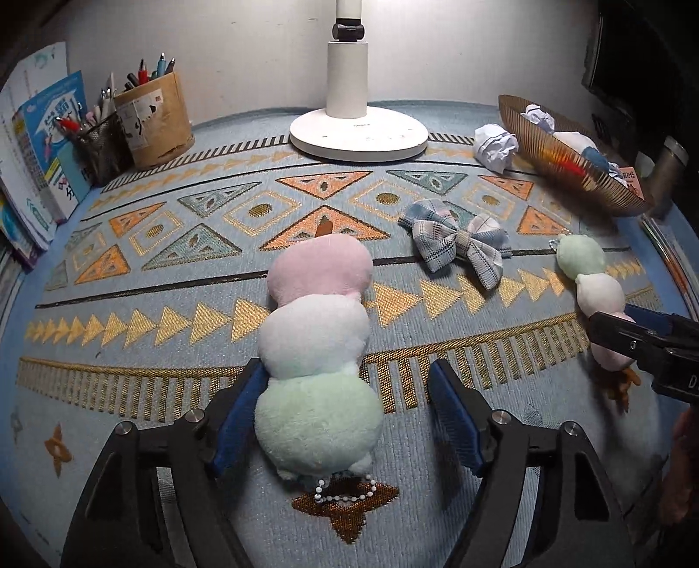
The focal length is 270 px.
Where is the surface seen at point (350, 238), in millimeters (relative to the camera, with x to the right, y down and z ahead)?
(2, -27, 134)

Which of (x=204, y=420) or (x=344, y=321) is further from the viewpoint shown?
(x=344, y=321)

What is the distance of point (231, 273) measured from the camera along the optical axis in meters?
0.16

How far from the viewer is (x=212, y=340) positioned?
0.431ft

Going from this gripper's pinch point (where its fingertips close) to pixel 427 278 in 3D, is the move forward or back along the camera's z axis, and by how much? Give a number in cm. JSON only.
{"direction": "forward", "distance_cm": 2.7}

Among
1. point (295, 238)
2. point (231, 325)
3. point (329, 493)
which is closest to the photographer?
point (329, 493)

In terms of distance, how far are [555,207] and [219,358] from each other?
33.4cm

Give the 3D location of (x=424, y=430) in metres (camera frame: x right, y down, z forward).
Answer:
(0.036, 0.063, 0.107)

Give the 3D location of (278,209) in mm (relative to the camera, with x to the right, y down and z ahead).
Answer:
(-52, -63, 194)

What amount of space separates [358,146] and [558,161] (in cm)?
21.0

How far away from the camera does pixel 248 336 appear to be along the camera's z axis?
0.13 m

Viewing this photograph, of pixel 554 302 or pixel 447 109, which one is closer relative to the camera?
pixel 554 302

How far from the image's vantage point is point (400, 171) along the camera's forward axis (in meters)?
0.23

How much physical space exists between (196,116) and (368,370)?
0.42 metres

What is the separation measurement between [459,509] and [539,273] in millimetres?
165

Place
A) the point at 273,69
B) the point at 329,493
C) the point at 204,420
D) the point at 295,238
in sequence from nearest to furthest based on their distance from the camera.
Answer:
the point at 204,420 → the point at 329,493 → the point at 295,238 → the point at 273,69

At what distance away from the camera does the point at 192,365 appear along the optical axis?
12.2 centimetres

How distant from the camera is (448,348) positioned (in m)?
0.13

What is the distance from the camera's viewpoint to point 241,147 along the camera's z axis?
10.52 inches

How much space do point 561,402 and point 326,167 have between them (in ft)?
0.86

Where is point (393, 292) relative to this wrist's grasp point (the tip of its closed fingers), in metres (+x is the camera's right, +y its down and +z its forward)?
(0.027, -0.034, 0.020)

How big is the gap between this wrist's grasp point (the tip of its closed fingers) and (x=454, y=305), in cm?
7.0

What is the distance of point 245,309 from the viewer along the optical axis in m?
0.14

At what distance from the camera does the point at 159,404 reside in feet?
0.35

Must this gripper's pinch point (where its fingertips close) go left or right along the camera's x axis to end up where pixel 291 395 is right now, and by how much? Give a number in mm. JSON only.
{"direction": "left", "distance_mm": 19}

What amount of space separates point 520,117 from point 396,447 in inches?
12.61

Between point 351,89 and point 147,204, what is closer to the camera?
point 147,204
